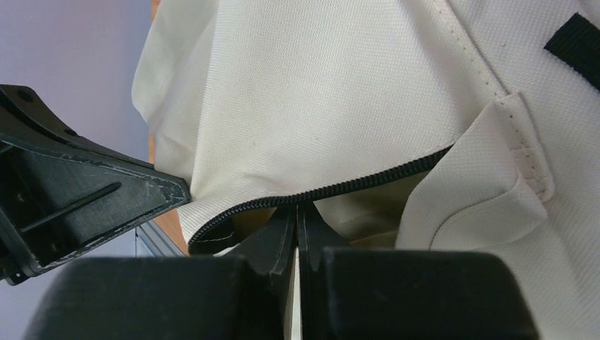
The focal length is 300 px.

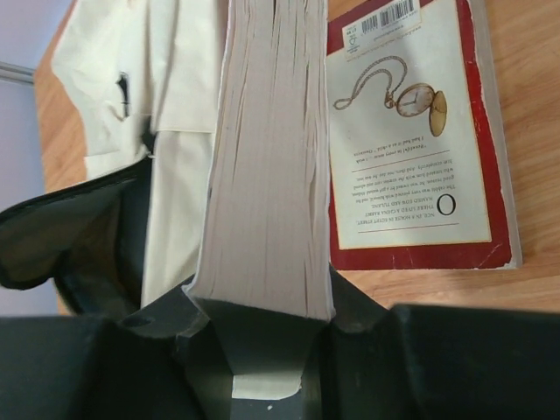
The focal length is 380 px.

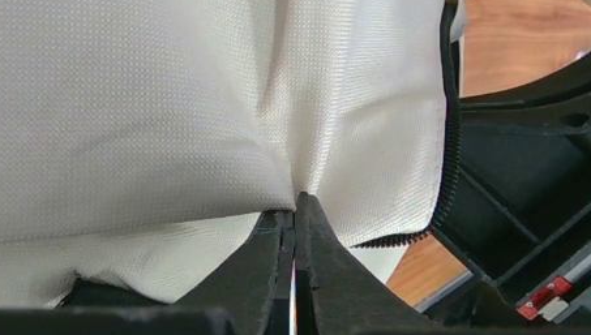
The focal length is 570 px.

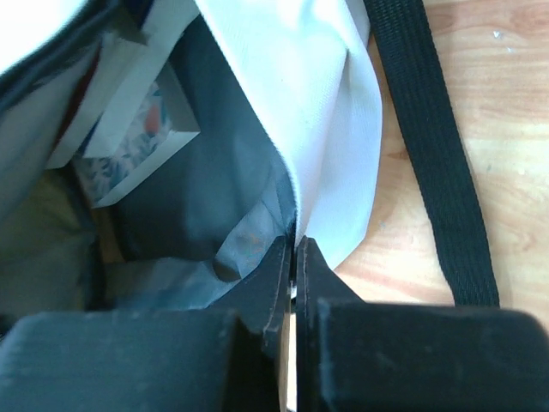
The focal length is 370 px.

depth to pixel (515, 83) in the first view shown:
9.5 cm.
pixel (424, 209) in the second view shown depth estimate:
24.7 cm.
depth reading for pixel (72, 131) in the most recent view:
25.0 cm.
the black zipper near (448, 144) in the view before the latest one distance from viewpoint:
18.3 cm.
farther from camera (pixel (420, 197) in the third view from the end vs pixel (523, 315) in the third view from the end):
Pixel (420, 197) in the third view from the end.
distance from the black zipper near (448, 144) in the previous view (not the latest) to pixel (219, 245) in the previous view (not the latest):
8.0 cm.
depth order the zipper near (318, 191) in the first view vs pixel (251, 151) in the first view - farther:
Pixel (251, 151) in the first view.
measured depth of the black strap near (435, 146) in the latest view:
17.9 cm.
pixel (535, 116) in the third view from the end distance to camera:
22.2 cm.
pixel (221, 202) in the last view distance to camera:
27.2 cm.
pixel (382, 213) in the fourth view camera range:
20.6 cm.
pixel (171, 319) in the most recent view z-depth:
3.4 cm.
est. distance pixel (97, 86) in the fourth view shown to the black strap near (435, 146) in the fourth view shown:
19.8 cm.
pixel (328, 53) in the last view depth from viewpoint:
15.0 cm.
